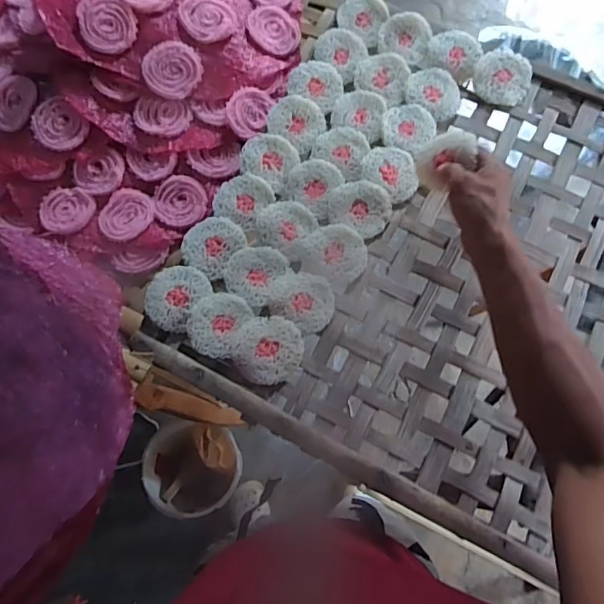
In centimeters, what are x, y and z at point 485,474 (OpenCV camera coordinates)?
(19.5, 18.4, 52.7)

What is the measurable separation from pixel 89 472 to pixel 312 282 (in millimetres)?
310

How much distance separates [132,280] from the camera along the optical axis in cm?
62.4

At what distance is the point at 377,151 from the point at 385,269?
0.509 feet

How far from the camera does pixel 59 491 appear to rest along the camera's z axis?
1.582 ft

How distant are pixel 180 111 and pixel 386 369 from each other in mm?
430

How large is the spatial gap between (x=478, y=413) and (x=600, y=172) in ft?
1.17

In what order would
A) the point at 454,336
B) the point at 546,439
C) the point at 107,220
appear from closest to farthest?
the point at 546,439 < the point at 454,336 < the point at 107,220

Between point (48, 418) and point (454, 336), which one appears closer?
point (48, 418)

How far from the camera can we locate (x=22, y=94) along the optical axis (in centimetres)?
66.4

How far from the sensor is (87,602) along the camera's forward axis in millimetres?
1293

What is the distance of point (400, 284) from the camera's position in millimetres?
603

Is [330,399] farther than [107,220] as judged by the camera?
No

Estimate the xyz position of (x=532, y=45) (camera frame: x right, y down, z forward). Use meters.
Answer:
(0.702, -0.781, 1.507)

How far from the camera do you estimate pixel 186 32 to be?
0.66 meters

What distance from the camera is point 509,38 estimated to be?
150.2 centimetres

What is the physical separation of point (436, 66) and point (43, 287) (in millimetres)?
575

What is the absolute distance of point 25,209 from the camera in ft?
2.10

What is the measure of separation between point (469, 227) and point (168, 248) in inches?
14.24

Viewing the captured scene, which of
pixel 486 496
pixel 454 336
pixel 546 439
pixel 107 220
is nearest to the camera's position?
pixel 546 439

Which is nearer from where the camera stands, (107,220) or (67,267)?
(67,267)

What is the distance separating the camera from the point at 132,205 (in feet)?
2.11

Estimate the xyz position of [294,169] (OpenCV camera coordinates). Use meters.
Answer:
(-0.009, -0.169, 0.633)
